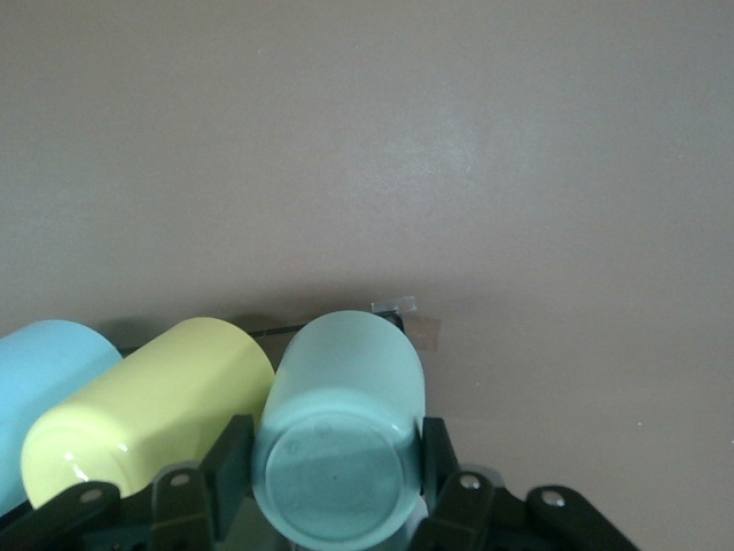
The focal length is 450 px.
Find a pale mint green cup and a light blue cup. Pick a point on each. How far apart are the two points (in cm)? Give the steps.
Pale mint green cup: pixel (345, 401), depth ~ 13.4 cm
Light blue cup: pixel (46, 379), depth ~ 19.3 cm
Gap in the image plane ~ 13.5 cm
Depth gap = 19.3 - 13.4 = 5.9 cm
Distance = sqrt(gap in the image plane**2 + depth gap**2) = sqrt(13.5**2 + 5.9**2) = 14.7 cm
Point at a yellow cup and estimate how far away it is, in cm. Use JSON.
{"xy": [149, 401], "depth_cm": 16.5}
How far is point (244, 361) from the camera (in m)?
0.210
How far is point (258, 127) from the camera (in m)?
0.297
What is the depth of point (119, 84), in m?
0.294
